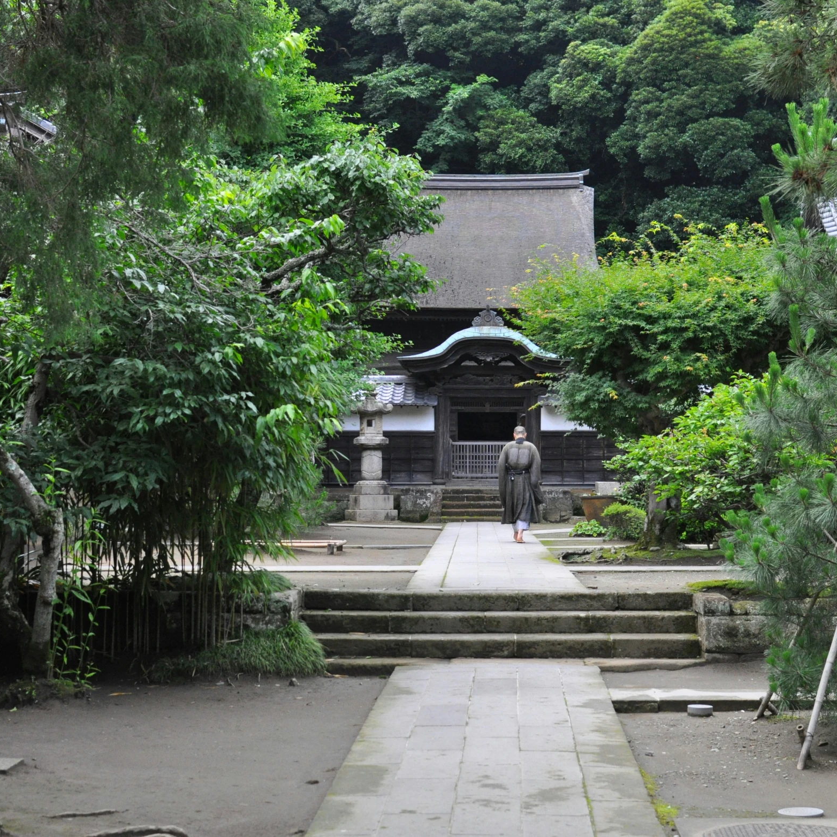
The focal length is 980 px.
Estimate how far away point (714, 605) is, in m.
7.48
